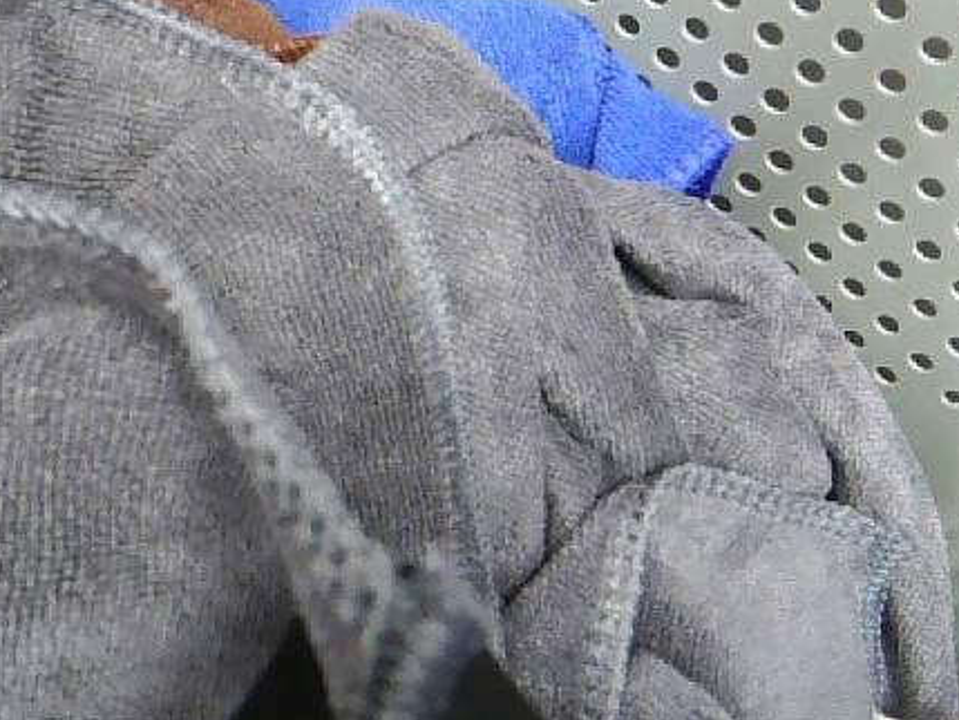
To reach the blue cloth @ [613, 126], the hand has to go right.
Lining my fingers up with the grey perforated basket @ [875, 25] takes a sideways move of 89 mm right.
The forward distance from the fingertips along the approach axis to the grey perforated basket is 95 mm.
